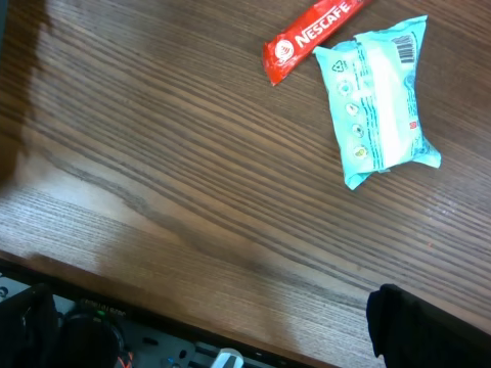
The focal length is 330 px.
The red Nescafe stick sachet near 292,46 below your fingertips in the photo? No.
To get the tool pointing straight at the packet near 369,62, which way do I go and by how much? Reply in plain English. 114 millimeters to the right and 45 millimeters up, roughly.
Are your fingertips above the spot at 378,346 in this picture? Yes.
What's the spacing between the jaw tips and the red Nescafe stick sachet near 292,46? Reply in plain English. Approximately 234 millimeters.
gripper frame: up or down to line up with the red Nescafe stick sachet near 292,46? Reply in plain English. In the gripper's own frame, the vertical direction toward the red Nescafe stick sachet near 292,46 is up.
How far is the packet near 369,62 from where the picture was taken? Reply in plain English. Somewhere near 245 millimeters.
